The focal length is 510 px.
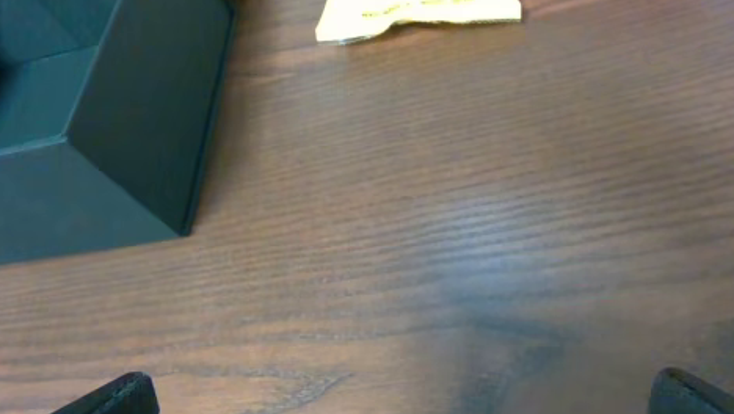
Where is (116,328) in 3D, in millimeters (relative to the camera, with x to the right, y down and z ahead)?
(-116, 57, 241)

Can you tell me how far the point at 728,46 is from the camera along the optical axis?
8.92 inches

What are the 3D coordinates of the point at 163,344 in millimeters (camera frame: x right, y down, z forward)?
(-90, 61, 229)

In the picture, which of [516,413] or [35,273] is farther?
[35,273]

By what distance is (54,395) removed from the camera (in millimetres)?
231

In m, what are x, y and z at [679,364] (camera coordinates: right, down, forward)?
(0.106, 0.053, 0.163)

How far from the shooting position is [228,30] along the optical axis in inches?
13.41

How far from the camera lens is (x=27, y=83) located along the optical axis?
0.376m

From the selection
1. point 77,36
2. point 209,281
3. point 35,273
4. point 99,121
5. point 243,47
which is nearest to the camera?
point 99,121

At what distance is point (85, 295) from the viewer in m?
0.258

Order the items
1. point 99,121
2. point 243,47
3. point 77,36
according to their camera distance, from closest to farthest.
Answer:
point 99,121 < point 243,47 < point 77,36

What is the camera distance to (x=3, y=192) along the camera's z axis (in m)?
0.223

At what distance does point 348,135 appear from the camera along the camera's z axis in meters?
0.265

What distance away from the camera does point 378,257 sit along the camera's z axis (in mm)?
221

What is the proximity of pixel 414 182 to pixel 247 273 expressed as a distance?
0.088 m

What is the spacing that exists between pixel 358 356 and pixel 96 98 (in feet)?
0.489

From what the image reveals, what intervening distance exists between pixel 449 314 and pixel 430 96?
0.389 ft

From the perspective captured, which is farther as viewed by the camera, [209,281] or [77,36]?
[77,36]

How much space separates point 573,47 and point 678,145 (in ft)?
0.247

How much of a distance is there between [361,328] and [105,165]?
12.4cm

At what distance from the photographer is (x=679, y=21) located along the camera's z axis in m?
0.243

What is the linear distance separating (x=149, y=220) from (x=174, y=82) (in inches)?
3.01
